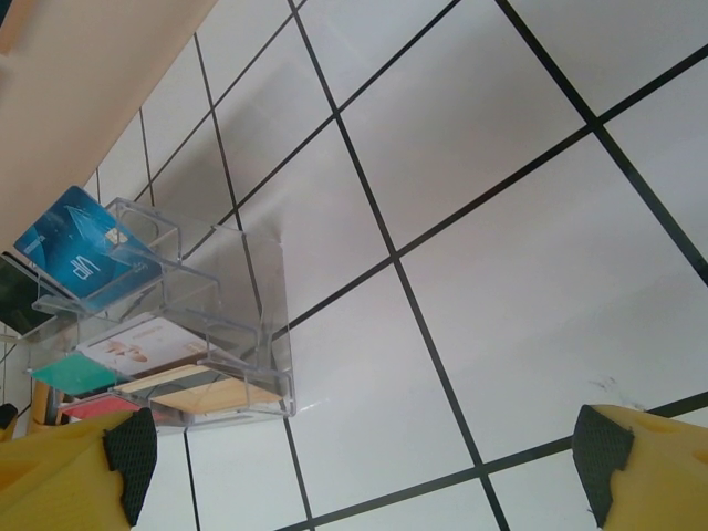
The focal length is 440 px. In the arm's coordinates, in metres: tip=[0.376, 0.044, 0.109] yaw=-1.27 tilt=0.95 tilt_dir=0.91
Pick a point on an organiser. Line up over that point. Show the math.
Organiser: at (238, 321)
Spot straight below the gripper: (522, 410)
Error right in the image ≈ -0.130 m
Error up in the image ≈ 0.044 m
Image right, in the arm's axes = (cos(yaw), sin(yaw)) = (cos(-1.27), sin(-1.27)) = (0.296, -0.955)
Image up, in the arm's axes = (-sin(yaw), cos(yaw)) = (0.955, 0.296)
Move = error right · image right + error up · image up = -0.130 · (0.296, -0.955) + 0.044 · (0.955, 0.296) = (0.004, 0.137) m
Goal = tip + move = (0.376, 0.044) + (0.004, 0.137) = (0.380, 0.181) m
Distance to move = √(0.004² + 0.137²) = 0.137 m
Lined up before moving (within 0.02 m)? 0.137 ≥ 0.02, so no
